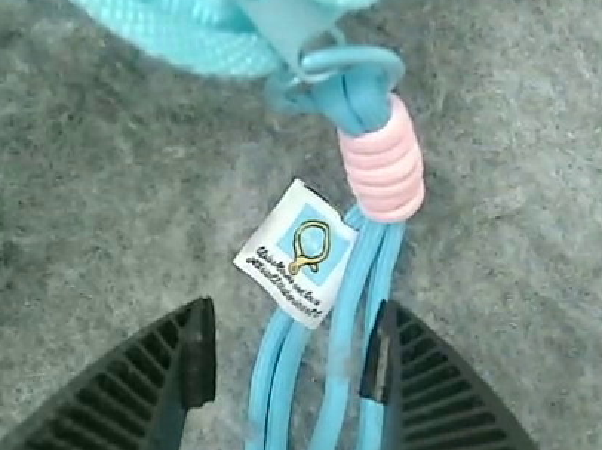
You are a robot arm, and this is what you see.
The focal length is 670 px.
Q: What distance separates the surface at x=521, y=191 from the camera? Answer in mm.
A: Approx. 208 mm
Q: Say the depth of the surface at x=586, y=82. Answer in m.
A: Approx. 0.222 m
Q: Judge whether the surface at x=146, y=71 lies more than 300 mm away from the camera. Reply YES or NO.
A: NO
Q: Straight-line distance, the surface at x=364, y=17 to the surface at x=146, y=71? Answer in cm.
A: Approx. 7.1 cm
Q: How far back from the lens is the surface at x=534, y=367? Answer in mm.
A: Approx. 196 mm
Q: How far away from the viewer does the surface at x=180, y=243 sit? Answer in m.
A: Approx. 0.184 m
